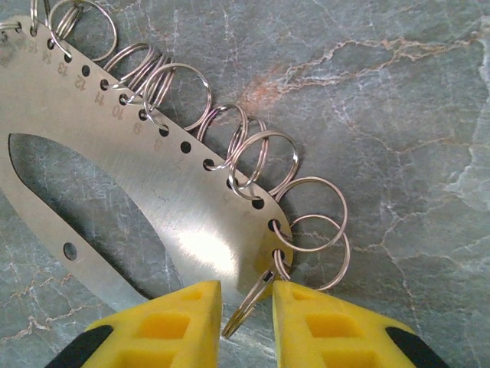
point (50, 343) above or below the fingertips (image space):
Below
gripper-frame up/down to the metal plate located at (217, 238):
Up 0.9 centimetres
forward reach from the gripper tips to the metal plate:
1.7 centimetres
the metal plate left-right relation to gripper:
Left
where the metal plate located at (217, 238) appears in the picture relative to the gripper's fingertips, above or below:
Above
